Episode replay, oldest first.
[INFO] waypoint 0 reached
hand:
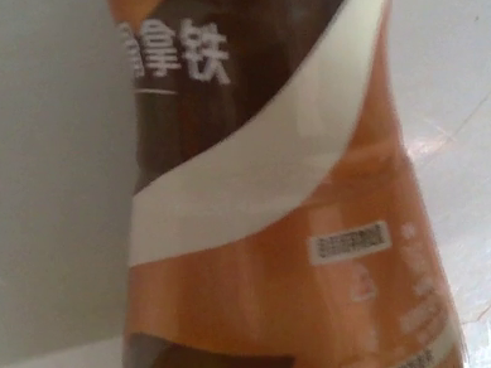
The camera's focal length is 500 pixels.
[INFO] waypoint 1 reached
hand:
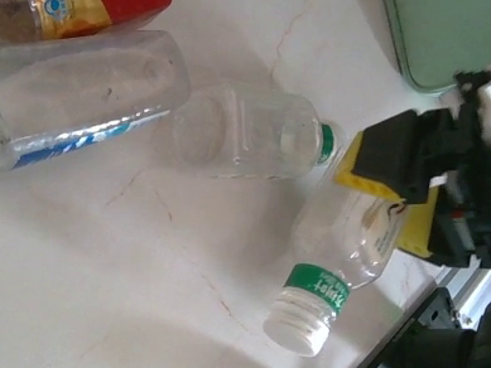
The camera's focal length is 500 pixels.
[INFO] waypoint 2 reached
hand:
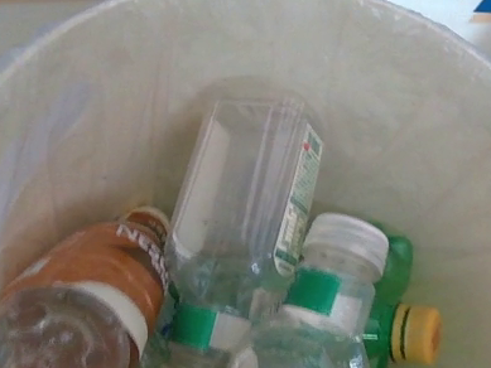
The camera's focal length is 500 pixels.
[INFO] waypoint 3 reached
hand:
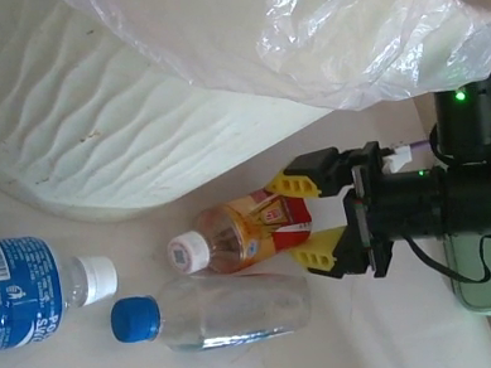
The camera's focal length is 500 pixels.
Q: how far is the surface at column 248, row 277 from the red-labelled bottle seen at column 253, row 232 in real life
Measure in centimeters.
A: 3.7 centimeters
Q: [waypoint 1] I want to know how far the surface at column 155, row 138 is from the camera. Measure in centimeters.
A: 34.4 centimeters
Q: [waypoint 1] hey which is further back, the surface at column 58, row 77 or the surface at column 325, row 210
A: The surface at column 325, row 210
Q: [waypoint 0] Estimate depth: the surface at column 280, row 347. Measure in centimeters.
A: 6.3 centimeters
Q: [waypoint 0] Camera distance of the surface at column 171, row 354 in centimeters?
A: 6.8 centimeters
